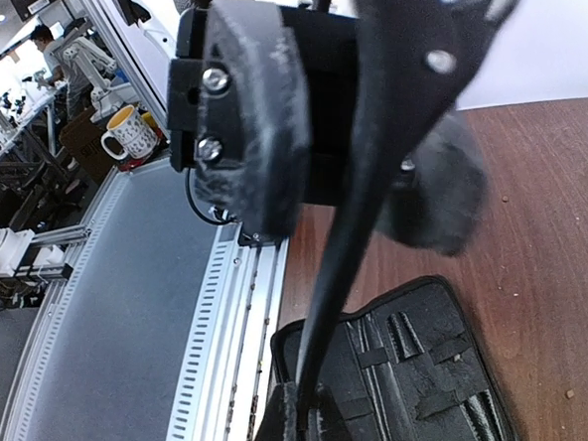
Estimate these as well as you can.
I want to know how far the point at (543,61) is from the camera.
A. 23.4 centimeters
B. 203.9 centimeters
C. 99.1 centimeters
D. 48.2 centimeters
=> D
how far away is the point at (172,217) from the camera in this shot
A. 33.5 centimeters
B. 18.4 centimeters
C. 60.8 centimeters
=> C
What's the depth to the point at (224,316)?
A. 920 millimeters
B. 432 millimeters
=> B
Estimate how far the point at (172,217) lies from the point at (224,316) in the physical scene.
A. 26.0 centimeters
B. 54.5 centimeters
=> A
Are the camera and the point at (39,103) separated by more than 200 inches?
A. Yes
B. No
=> B
